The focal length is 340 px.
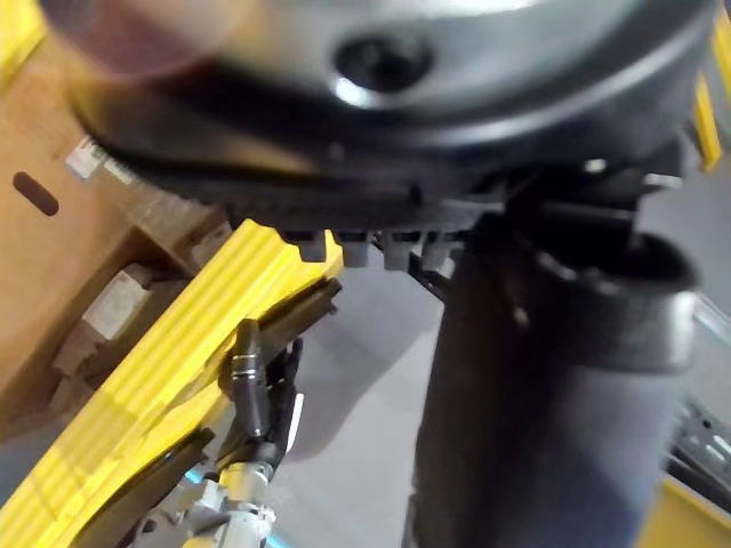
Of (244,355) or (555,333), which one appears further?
(244,355)

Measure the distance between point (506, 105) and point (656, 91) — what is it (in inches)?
0.72

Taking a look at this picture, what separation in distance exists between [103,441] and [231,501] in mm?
138

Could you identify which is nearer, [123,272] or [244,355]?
[244,355]

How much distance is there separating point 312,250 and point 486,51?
9.5 centimetres

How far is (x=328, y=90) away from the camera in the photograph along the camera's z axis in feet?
0.161

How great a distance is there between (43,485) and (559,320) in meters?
0.476

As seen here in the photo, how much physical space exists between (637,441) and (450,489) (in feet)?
0.117

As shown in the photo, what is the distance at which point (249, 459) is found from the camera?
0.331 meters

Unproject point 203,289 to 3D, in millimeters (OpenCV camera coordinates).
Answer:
(-159, -4, 306)

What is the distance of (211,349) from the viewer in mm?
333

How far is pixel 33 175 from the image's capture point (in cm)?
46.6

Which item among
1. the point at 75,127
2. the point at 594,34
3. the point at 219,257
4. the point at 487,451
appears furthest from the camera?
the point at 75,127

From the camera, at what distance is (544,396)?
0.052m

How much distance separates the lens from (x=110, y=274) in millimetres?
511

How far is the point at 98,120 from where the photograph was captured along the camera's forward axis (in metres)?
0.059

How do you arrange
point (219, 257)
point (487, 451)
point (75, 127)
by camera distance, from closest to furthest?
point (487, 451), point (219, 257), point (75, 127)

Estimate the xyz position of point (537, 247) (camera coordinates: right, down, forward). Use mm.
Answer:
(24, -7, 52)

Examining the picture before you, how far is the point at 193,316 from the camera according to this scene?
0.308m

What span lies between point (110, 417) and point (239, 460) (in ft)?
0.404

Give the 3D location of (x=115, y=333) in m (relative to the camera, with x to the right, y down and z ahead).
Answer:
(-0.406, 0.062, 0.521)

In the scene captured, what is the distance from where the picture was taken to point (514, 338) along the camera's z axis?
0.054 metres
